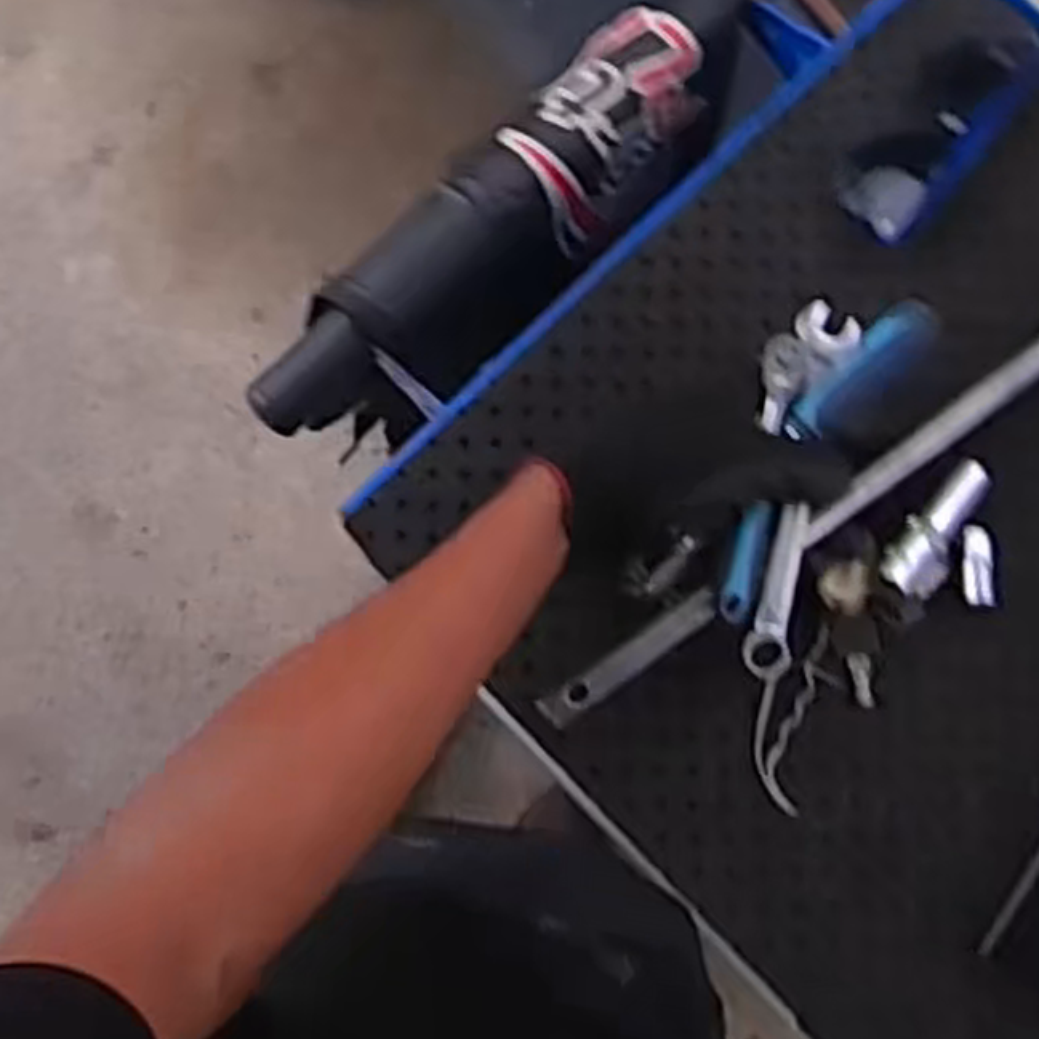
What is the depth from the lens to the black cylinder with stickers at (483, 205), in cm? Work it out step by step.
Edge pixels: (280, 434), (698, 36)
True size parallel to the image plane ≈ 32.7 cm
Size in pixels = √((698 − 280)² + (434 − 36)²) = 577 px
Focal length ≈ 1250 px
Depth = focal length × true size ÷ size in pixels = 1250 × 32.7 ÷ 577 = 70.8 cm
